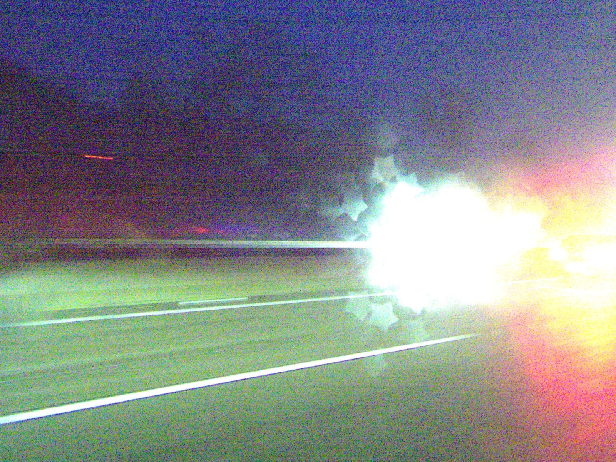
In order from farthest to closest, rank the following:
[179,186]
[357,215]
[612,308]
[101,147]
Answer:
1. [357,215]
2. [179,186]
3. [101,147]
4. [612,308]

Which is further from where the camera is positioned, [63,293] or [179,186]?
[179,186]

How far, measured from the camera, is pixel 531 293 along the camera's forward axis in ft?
30.7

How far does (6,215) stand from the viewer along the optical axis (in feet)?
91.8

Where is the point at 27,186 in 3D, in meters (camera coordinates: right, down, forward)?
(-22.29, -3.45, 31.83)

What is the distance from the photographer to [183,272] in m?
8.94

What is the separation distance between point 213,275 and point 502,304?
666 cm

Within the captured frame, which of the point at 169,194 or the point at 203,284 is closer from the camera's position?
the point at 203,284

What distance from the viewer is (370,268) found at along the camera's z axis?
1140cm

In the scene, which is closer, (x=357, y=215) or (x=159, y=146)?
(x=159, y=146)

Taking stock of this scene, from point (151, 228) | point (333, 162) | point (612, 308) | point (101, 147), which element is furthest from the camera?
point (333, 162)

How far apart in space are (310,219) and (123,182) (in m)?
18.7

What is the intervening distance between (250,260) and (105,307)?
3.26 meters

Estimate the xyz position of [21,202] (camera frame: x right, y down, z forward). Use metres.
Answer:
(-21.71, -2.07, 30.36)

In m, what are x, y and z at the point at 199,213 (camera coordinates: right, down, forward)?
(-10.83, -1.69, 38.88)

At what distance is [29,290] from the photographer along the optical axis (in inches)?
300

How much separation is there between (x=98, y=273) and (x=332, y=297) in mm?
5104

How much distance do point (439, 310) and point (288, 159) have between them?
37.6 metres

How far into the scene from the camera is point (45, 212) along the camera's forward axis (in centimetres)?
2912

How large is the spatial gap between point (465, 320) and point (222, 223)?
1333 inches

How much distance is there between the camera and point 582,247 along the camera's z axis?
389 inches

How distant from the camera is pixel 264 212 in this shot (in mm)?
40834

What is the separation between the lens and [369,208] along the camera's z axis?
5071 centimetres
